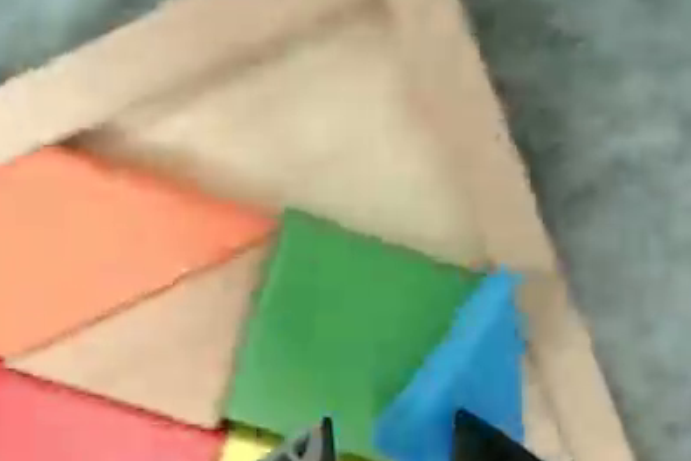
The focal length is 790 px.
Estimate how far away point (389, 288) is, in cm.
12.9
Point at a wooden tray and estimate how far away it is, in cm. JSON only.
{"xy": [494, 166], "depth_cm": 12.0}
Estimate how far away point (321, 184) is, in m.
0.12
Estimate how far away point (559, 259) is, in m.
0.13
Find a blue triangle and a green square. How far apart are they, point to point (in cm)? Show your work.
Blue triangle: at (468, 360), depth ≈ 12.7 cm
Green square: at (339, 315), depth ≈ 12.9 cm
Difference in the image plane ≈ 2.2 cm
Depth difference = 12.9 − 12.7 = 0.2 cm
Straight-line distance = √(difference in the image plane² + depth difference²) = √(2.2² + 0.2²) = 2.2 cm
